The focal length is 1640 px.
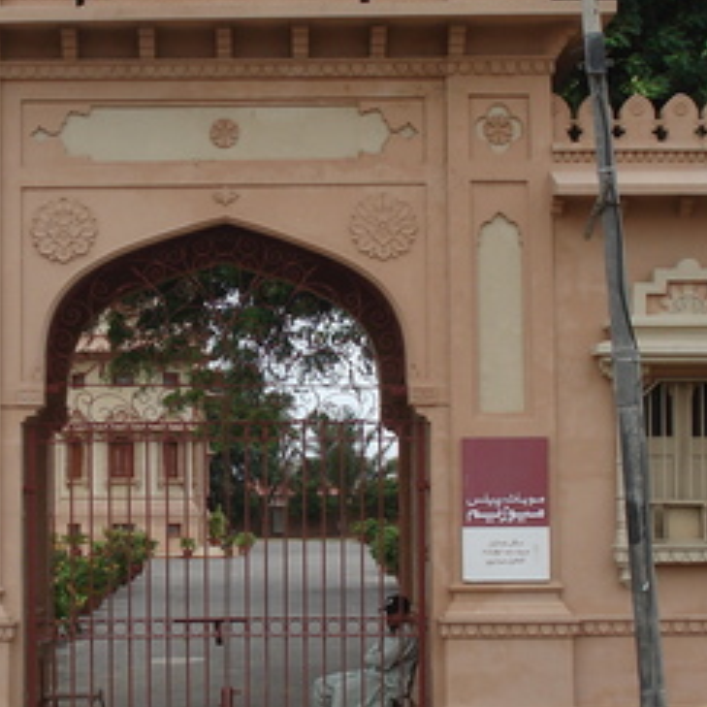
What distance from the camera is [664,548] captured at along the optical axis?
11883 mm

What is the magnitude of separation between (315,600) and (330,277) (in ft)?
49.5

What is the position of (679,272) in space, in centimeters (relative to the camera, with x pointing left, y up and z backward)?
(-237, 59, -1216)

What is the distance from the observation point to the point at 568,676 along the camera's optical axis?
11.7 meters

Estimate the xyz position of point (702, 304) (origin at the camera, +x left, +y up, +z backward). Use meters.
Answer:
(-2.54, 0.36, -12.17)

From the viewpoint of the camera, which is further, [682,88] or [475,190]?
[682,88]

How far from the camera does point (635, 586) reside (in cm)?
1046

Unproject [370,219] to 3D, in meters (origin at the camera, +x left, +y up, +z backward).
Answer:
(-0.12, 0.98, -12.12)

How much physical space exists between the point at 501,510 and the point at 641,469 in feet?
5.42

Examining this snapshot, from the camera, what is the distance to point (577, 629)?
11777 mm

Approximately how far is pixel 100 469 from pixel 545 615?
16.3 metres

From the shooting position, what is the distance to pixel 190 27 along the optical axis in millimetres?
11850

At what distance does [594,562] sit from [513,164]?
2.97 m

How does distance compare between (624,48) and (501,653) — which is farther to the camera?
(624,48)

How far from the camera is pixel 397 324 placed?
1267cm

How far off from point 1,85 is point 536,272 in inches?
164

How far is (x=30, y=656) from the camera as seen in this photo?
12.0m

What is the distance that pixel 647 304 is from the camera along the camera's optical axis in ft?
39.7

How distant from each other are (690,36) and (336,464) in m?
6.25

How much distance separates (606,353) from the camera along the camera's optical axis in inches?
468

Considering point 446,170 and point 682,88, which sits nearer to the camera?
point 446,170
